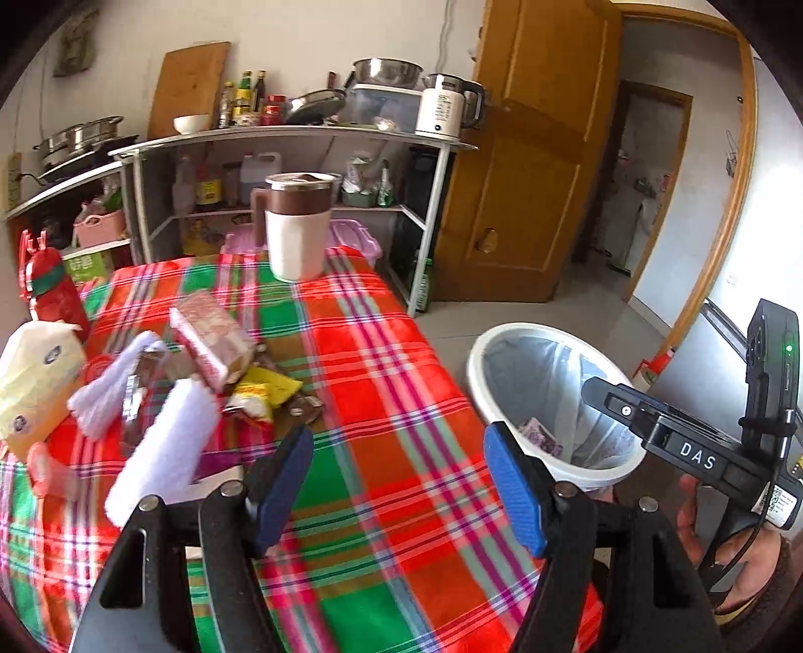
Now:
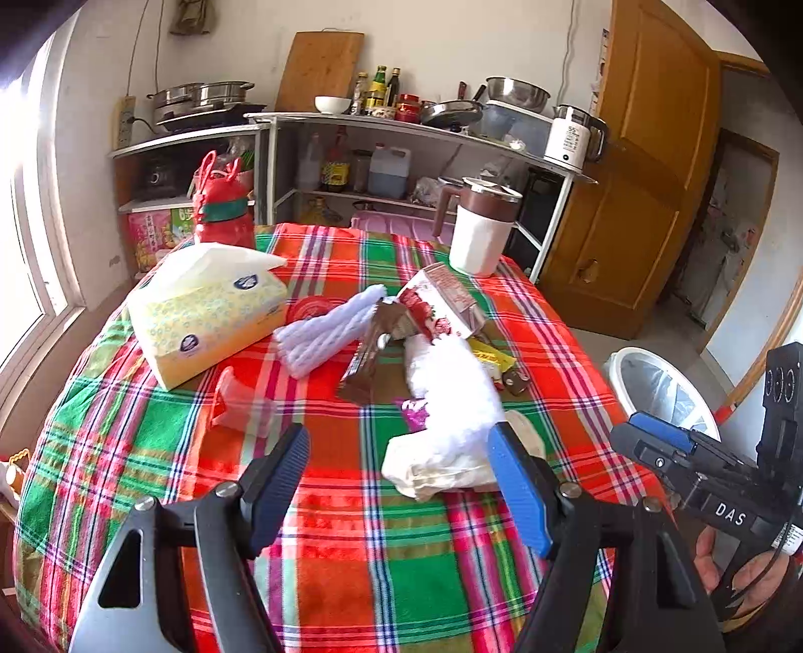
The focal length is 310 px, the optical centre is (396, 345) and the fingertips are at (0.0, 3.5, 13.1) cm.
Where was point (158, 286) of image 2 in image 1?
[2, 373]
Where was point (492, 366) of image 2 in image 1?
[252, 401]
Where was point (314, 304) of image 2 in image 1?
[101, 364]
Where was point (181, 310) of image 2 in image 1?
[12, 394]
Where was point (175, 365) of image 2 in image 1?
[19, 443]
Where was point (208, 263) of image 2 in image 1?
[24, 345]
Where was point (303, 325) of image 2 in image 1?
[85, 391]
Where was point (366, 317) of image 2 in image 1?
[132, 371]
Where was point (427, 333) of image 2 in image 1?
[199, 372]
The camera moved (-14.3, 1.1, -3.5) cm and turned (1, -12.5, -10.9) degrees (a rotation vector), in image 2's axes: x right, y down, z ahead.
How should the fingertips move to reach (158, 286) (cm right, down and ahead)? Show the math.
Same point in image 1: (2, 373)
Lens distortion: too large to triangulate
Estimated depth ≈ 20.0 cm
Right of the camera ≈ -20.1 cm
Down from the camera ≈ -5.0 cm
From the fingertips = (right, down, depth) - fingertips = (-20.1, -5.0, 20.0) - (0.0, 3.5, 13.1) = (-20.1, -8.5, 6.9) cm
Between the fingers? no
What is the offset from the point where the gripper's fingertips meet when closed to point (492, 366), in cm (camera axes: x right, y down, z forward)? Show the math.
Same point in image 1: (252, 401)
Lens distortion: too large to triangulate
Estimated depth ≈ 25.6 cm
Right of the camera ≈ 8.1 cm
Down from the camera ≈ 1.8 cm
From the fingertips = (right, down, depth) - fingertips = (8.1, 1.8, 25.6) - (0.0, 3.5, 13.1) = (8.1, -1.7, 12.5) cm
Between the fingers? no
